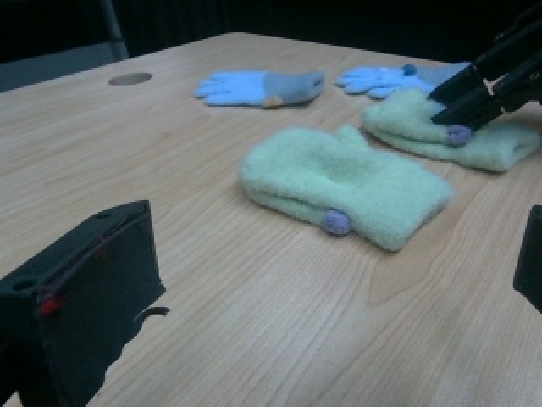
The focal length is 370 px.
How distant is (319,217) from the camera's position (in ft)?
0.654

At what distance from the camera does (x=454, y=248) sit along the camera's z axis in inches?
7.05

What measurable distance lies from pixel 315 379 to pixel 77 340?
0.092 meters

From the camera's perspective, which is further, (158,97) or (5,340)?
(158,97)

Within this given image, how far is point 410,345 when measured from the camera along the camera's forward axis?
0.139 m

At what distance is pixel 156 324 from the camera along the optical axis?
0.521ft

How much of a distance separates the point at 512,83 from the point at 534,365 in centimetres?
16.5

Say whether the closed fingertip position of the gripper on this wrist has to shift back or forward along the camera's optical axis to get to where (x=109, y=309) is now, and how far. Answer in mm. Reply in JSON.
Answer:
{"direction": "back", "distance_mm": 38}

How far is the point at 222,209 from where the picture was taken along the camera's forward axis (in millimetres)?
222

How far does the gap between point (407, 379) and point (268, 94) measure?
28.1 centimetres

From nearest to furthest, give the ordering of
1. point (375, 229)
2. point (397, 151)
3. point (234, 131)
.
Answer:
point (375, 229) → point (397, 151) → point (234, 131)

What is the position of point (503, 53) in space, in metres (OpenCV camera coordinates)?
(0.167, -0.108, 0.249)

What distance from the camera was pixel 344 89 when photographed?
14.77 inches

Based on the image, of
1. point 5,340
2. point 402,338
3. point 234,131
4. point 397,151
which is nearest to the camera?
point 5,340

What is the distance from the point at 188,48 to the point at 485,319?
1.790 feet

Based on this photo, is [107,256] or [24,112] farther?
[24,112]

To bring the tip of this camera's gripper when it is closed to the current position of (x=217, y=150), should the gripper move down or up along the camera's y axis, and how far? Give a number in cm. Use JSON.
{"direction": "up", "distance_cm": 4.8}

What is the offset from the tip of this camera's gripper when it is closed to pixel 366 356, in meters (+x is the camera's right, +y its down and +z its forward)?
(0.018, 0.051, 0.025)

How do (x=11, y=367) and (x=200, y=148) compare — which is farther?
(x=200, y=148)

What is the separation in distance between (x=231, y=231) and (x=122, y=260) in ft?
0.415

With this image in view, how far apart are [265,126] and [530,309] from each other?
23.2 cm

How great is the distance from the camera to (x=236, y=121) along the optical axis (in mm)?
327

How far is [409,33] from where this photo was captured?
0.598 metres

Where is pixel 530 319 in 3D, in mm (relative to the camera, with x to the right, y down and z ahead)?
(107, 48, 142)

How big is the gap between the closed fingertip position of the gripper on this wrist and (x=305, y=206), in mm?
91

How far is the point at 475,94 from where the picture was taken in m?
0.233

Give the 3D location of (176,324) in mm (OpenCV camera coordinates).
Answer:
(-39, 51, 158)
